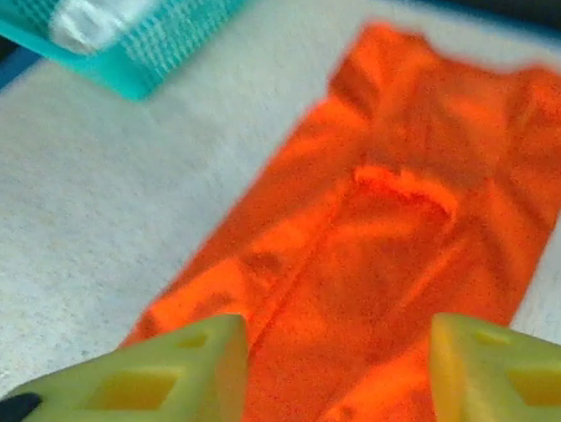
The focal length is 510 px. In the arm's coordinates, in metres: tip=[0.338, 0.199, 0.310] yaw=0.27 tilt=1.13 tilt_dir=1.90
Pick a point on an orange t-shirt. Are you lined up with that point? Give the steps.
Orange t-shirt: pixel (432, 187)
Where the gripper would land, going straight down: below the picture
Gap right in the picture: about 0.044 m
Gap up in the picture: about 0.215 m
Picture right, in the arm's axes = (cos(yaw), sin(yaw)) = (cos(0.27), sin(0.27)) = (0.964, 0.267)
Picture up, in the arm's axes = (-sin(yaw), cos(yaw)) = (-0.267, 0.964)
Move = gap right * picture right + gap up * picture up = 0.044 * (0.964, 0.267) + 0.215 * (-0.267, 0.964) = (-0.015, 0.219) m
Target = tip + move = (0.338, 0.199) + (-0.015, 0.219) = (0.323, 0.418) m
Length of the move = sqrt((-0.015)^2 + 0.219^2) = 0.220 m
Lined up (within 0.02 m)? 0.220 >= 0.02, so no
